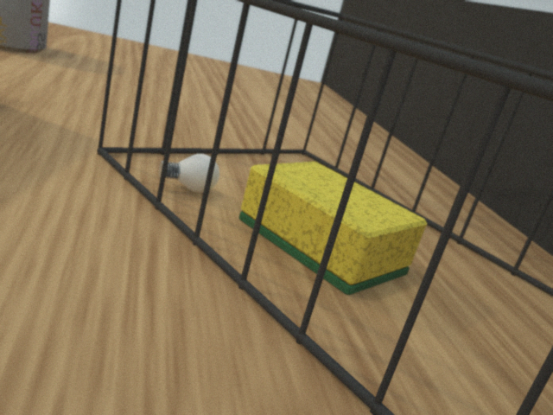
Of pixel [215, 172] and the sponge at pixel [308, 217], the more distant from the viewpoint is pixel [215, 172].
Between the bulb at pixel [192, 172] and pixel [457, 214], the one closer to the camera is pixel [457, 214].
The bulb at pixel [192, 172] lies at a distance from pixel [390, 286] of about 148mm.
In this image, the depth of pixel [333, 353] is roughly 239mm.
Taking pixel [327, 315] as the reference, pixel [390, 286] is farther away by 46mm.
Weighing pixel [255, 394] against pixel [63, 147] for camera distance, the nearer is pixel [255, 394].
